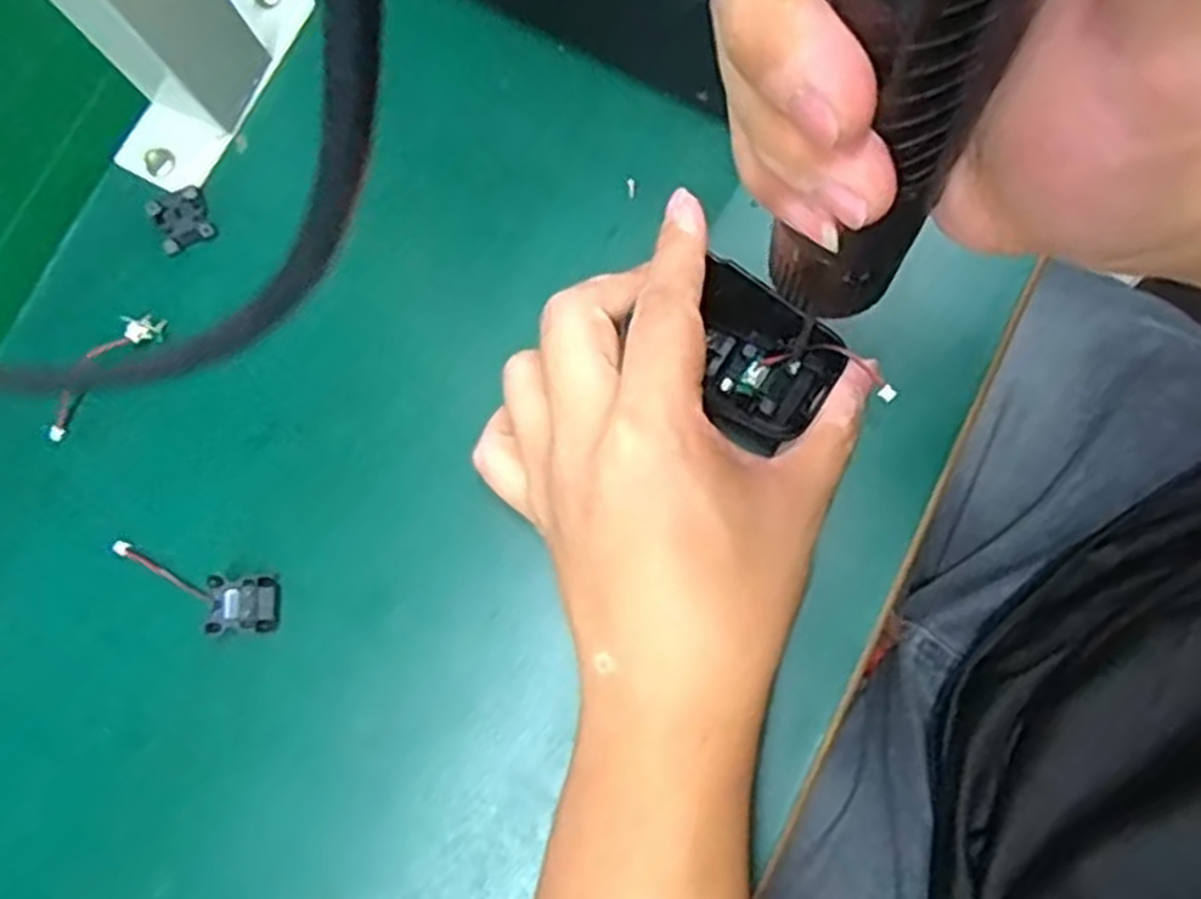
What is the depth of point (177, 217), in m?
0.362
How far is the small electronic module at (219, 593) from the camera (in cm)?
33.3
